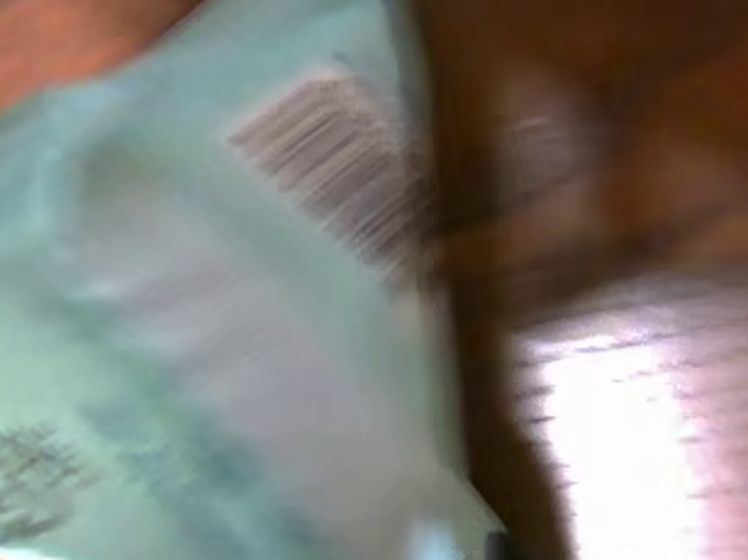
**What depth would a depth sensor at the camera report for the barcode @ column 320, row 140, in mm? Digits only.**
95

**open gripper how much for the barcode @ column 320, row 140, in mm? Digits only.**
17

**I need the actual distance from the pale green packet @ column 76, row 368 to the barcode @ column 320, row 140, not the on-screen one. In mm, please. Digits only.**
39

